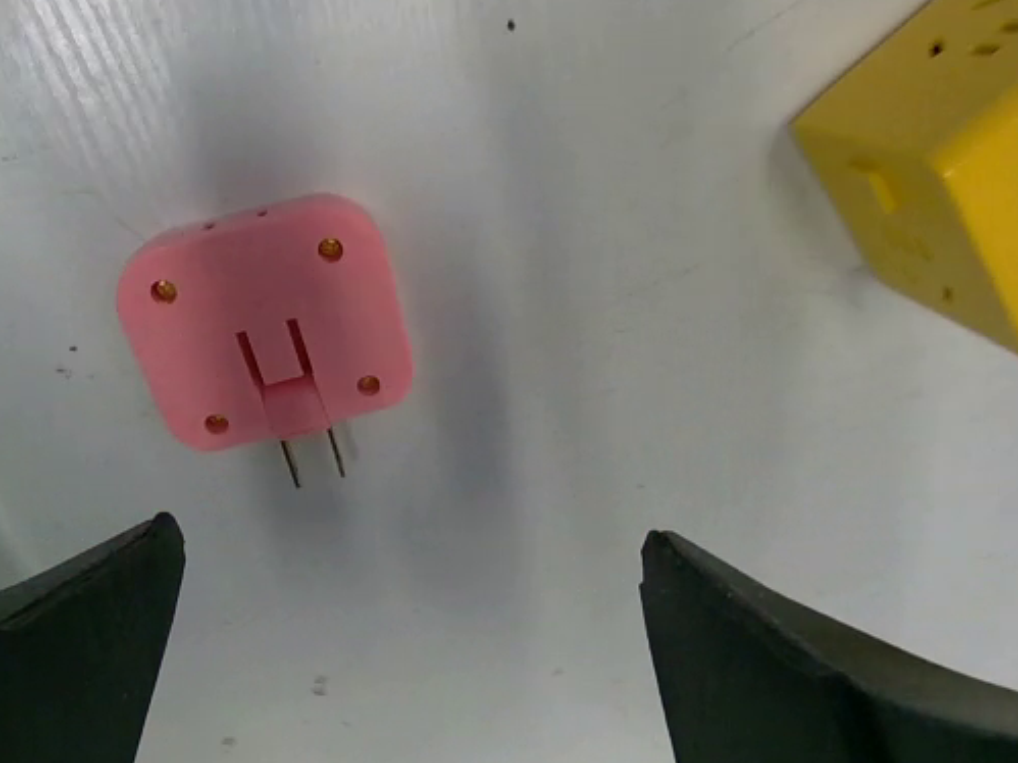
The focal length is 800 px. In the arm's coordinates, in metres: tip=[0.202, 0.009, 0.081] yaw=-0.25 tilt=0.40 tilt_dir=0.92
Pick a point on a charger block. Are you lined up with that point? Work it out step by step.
Charger block: at (949, 147)
Going straight down, the gripper lands at: (380, 399)
Gap right in the image ≈ 0.105 m
Gap up in the image ≈ 0.066 m
Image right, in the arm's axes = (cos(yaw), sin(yaw)) = (cos(-0.25), sin(-0.25)) = (0.969, -0.247)
Image up, in the arm's axes = (-sin(yaw), cos(yaw)) = (0.247, 0.969)
Move = gap right · image right + gap up · image up = 0.105 · (0.969, -0.247) + 0.066 · (0.247, 0.969) = (0.118, 0.038) m
Target = tip + move = (0.202, 0.009) + (0.118, 0.038) = (0.320, 0.047) m
Length of the move = √(0.118² + 0.038²) = 0.124 m
Lined up (within 0.02 m)? 0.124 ≥ 0.02, so no
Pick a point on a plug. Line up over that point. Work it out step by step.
Plug: at (262, 319)
Going straight down, the gripper lands at: (380, 399)
Gap right in the image ≈ -0.028 m
Gap up in the image ≈ 0.023 m
Image right, in the arm's axes = (cos(yaw), sin(yaw)) = (cos(-0.25), sin(-0.25)) = (0.969, -0.247)
Image up, in the arm's axes = (-sin(yaw), cos(yaw)) = (0.247, 0.969)
Move = gap right · image right + gap up · image up = -0.028 · (0.969, -0.247) + 0.023 · (0.247, 0.969) = (-0.021, 0.029) m
Target = tip + move = (0.202, 0.009) + (-0.021, 0.029) = (0.181, 0.038) m
Length of the move = √((-0.021)² + 0.029²) = 0.036 m
Lined up already (within 0.02 m)? 0.036 ≥ 0.02, so no
